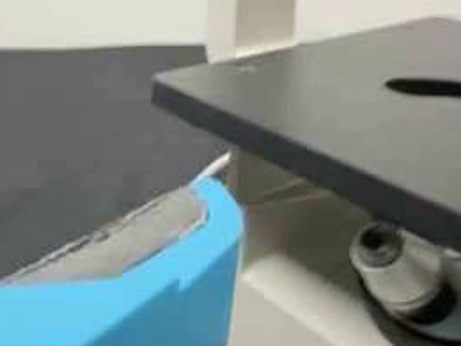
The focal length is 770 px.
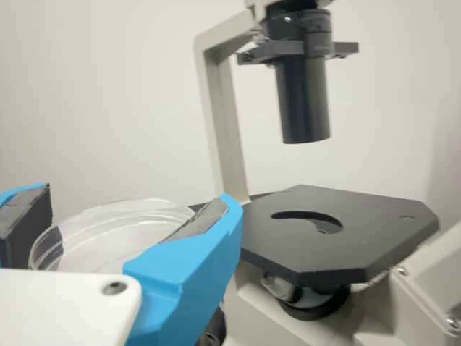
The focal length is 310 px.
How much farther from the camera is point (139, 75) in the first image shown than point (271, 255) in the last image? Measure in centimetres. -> 68.1 cm.
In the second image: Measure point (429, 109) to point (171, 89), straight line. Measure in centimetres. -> 73.2 cm.
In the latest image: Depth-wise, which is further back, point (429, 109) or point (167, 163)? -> Point (167, 163).
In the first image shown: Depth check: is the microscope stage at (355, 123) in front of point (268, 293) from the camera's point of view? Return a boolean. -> True
